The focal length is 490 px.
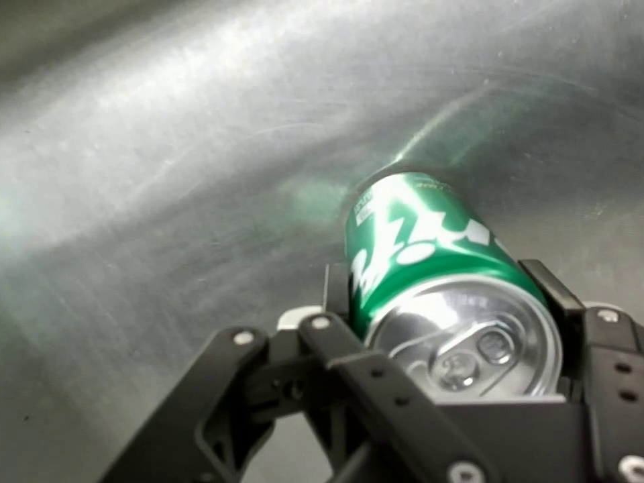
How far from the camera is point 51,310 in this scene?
0.231m

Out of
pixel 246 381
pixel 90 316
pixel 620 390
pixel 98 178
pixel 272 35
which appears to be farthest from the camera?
pixel 90 316

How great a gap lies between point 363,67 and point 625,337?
140mm

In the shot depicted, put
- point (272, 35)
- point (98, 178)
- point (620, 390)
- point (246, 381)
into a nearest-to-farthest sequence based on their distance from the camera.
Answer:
point (620, 390)
point (246, 381)
point (272, 35)
point (98, 178)

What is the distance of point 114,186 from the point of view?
22.0 cm

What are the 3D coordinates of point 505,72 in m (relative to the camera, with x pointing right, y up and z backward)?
(0.075, 0.069, -0.198)

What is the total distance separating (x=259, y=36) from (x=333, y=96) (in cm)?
3.7

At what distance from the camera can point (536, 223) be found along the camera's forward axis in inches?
8.71

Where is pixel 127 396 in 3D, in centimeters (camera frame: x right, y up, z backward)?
(-9.8, -7.8, -25.1)

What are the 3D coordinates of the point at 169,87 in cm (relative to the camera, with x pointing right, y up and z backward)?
(-6.3, 6.3, -20.4)

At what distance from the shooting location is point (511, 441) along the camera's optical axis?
0.083 m

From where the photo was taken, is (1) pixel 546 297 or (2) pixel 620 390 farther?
(1) pixel 546 297

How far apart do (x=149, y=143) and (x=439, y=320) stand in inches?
5.81

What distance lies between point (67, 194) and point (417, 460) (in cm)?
20.2

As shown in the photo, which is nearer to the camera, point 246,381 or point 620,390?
point 620,390

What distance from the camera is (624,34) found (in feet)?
0.623

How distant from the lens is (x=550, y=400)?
0.092 meters

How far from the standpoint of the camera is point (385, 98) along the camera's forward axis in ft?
0.667

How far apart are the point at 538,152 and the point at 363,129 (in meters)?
0.077

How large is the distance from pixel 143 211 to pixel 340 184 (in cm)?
9.0

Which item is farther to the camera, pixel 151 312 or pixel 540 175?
pixel 151 312

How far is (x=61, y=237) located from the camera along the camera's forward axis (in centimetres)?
22.6

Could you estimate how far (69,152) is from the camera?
0.214m
